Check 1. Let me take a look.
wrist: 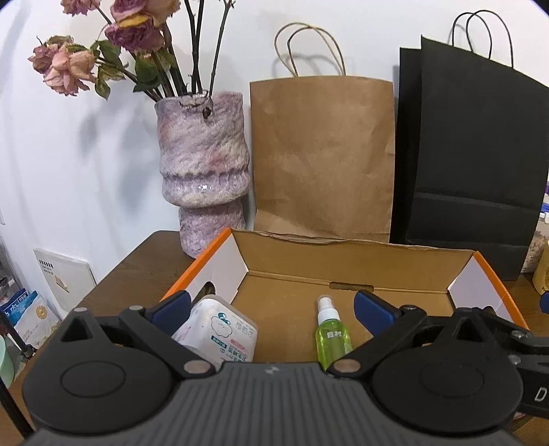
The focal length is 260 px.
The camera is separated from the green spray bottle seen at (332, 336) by 21 cm.
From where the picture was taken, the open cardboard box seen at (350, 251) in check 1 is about 30 cm away.
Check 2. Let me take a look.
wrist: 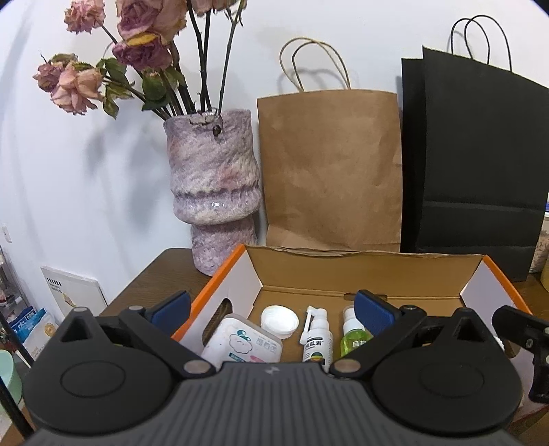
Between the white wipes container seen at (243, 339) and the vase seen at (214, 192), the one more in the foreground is the white wipes container.
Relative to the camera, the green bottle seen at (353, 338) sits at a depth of 22 cm.
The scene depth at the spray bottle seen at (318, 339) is 23 cm.
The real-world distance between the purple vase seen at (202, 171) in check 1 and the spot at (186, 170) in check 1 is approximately 2 cm.
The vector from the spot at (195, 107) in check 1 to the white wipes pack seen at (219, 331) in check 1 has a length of 25 cm.
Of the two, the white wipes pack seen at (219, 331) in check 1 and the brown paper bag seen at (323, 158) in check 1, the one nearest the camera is the white wipes pack.
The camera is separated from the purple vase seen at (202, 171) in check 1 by 31 cm.
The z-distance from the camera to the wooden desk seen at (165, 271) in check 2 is 42 cm.
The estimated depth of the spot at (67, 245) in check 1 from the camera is 64 cm.
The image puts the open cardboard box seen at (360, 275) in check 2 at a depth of 31 cm.
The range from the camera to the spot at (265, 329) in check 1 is 26 cm.
